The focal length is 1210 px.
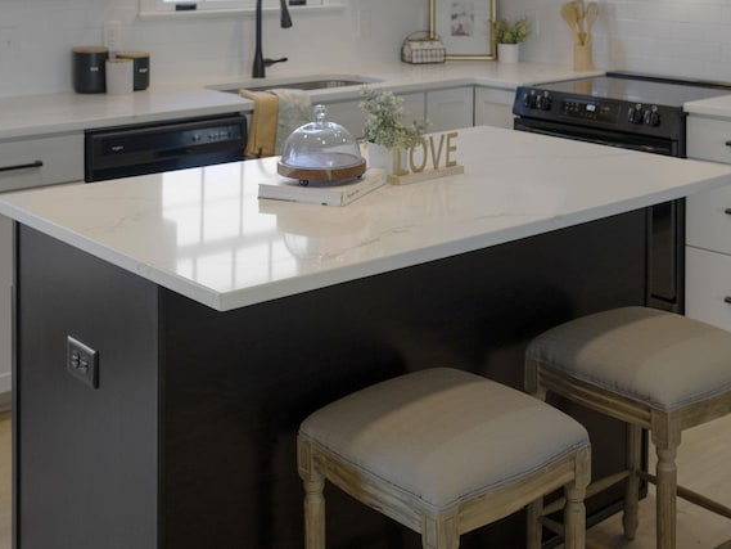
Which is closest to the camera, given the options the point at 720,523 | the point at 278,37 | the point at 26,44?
the point at 720,523

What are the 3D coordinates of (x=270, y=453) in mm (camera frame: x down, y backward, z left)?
(381, -2575, 203)

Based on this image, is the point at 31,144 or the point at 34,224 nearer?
the point at 34,224

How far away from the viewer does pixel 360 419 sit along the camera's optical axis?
7.81 ft

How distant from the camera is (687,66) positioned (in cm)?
531

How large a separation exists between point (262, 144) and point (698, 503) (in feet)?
7.15

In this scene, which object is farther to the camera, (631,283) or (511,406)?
(631,283)

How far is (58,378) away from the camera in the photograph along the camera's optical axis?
2.69 metres

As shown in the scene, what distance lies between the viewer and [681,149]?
180 inches

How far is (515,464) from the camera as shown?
2.29 meters

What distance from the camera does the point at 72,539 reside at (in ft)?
8.85

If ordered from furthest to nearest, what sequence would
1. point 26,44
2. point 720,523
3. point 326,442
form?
1. point 26,44
2. point 720,523
3. point 326,442

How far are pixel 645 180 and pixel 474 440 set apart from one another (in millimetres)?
1064

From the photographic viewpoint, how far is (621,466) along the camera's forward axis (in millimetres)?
3444

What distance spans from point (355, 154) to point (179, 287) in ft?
2.81

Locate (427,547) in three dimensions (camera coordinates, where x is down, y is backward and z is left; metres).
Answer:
(0.50, -2.21, -0.11)

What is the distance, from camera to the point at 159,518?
2.39m

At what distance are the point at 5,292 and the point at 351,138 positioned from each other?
1620 mm

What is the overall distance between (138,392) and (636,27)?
12.3ft

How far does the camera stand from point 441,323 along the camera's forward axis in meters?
2.85

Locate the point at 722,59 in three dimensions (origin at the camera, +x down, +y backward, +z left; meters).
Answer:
(-0.92, -5.17, -1.54)

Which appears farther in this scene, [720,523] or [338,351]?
[720,523]

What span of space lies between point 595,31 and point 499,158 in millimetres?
2556
